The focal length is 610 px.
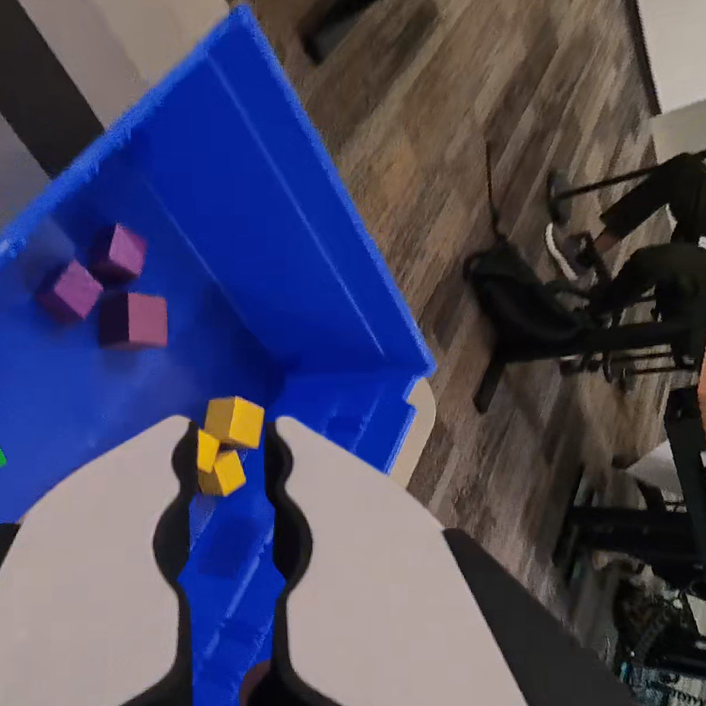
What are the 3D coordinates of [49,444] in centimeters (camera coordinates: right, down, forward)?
(-15.1, 4.5, 27.6)

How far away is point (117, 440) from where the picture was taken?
12.13 inches

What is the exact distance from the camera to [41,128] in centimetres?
30.2

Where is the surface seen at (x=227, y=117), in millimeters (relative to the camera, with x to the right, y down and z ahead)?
(-66, -109, 312)

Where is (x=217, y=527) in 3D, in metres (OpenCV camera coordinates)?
(-0.083, 0.104, 0.344)

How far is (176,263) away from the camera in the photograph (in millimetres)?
360

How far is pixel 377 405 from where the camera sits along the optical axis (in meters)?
0.374

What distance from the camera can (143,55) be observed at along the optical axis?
0.362 meters

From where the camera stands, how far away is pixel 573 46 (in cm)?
346.5

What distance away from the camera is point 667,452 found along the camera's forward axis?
3311mm

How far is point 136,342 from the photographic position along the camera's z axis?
29.9cm

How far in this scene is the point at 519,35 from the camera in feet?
9.567
